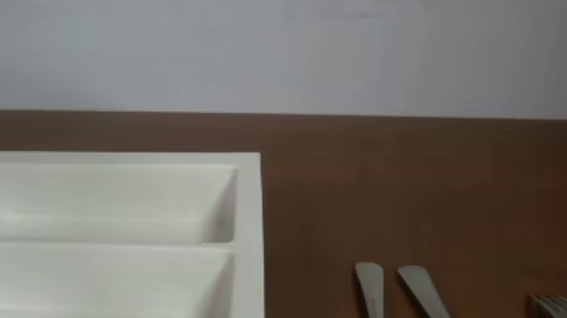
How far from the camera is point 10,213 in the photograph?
1.343ft

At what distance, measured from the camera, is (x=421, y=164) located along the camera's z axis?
0.532 meters

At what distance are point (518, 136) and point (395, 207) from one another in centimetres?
21.0

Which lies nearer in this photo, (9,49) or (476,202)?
(476,202)

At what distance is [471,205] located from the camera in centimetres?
47.3

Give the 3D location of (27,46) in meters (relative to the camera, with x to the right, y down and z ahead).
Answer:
(-0.298, -0.131, 0.582)

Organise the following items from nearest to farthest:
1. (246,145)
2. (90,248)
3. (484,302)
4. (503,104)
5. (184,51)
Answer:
(90,248) < (484,302) < (246,145) < (184,51) < (503,104)

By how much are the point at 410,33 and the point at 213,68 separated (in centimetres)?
21.2

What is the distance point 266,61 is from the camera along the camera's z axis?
1.966 feet

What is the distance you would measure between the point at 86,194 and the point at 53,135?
18.9 cm

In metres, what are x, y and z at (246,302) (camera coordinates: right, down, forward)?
(-0.020, 0.074, 0.274)

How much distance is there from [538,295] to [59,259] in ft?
1.024

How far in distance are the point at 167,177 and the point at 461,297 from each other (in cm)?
22.1

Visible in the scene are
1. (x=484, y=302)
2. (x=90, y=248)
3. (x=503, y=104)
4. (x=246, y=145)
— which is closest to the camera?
(x=90, y=248)

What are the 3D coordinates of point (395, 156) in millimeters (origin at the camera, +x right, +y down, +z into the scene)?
(106, -2, 544)

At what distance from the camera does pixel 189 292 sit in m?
0.326

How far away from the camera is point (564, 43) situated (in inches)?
23.59

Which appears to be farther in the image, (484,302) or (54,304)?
(484,302)

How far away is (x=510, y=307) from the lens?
1.198 ft

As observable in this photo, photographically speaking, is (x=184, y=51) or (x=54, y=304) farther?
(x=184, y=51)

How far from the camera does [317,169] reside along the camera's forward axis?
516mm

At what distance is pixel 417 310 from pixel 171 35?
0.388m

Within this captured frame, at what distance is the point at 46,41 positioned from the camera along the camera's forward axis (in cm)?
57.9
